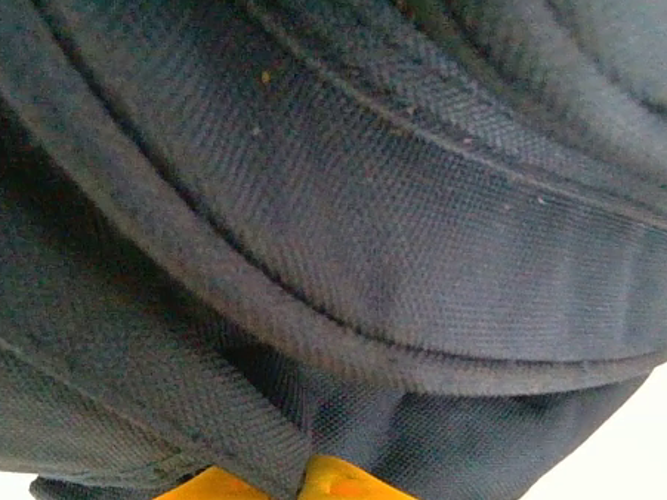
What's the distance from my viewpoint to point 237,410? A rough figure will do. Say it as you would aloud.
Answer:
seven centimetres
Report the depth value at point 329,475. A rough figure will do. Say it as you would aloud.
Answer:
eight centimetres
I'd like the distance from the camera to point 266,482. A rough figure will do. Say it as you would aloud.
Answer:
seven centimetres
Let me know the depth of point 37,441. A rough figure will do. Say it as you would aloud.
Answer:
seven centimetres
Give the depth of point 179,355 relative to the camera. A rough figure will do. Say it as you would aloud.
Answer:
seven centimetres
